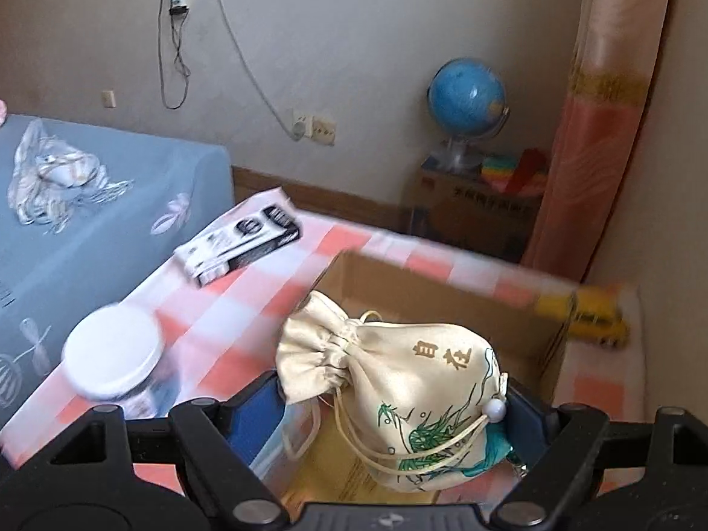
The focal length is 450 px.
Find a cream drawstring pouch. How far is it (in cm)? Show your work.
Pixel: (417, 393)
Edge pixels: (277, 371), (503, 426)
Span in the image = √((503 − 277)² + (426 − 371)²) = 233 px
Real span ≈ 6.9 cm
Distance from the camera = focal length × real span / span in the image = 450 × 6.9 / 233 = 13.3 cm
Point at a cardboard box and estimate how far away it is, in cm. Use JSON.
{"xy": [458, 211], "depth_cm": 114.7}
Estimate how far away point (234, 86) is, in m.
1.427
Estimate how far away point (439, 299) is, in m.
0.430
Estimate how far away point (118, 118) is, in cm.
171.7
